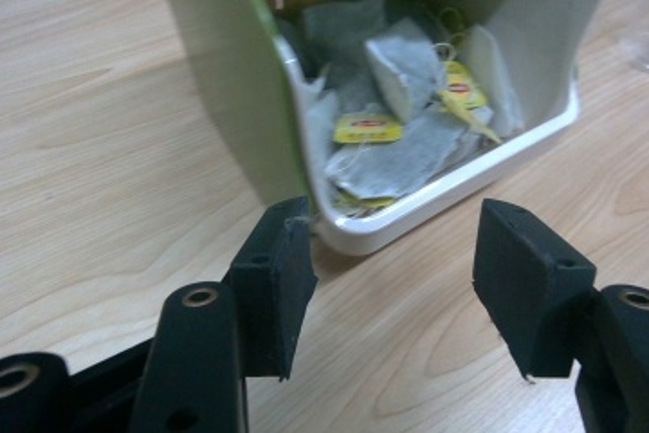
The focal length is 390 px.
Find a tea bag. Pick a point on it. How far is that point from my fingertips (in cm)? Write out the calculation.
Where the fingertips would meet: pixel (392, 242), depth ≈ 11.4 cm
Tea bag: pixel (404, 65), depth ≈ 16.2 cm
Ahead = object depth - fingertip depth = 16.2 - 11.4 = 4.8 cm
Right of the fingertips ≈ 0.9 cm
Down from the fingertips ≈ -7.0 cm
Straight-line distance = sqrt(ahead^2 + right^2 + down^2) = sqrt(4.8^2 + 0.9^2 + (-7.0)^2) = 8.5 cm
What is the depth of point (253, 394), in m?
0.165
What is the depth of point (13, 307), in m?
0.178
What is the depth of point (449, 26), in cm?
20.8
